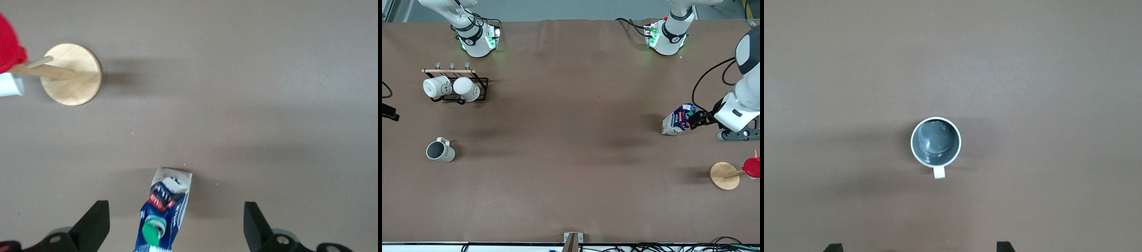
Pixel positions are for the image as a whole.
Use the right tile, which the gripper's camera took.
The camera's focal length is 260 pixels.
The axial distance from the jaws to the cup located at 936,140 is 361 millimetres.
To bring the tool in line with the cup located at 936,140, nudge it right.
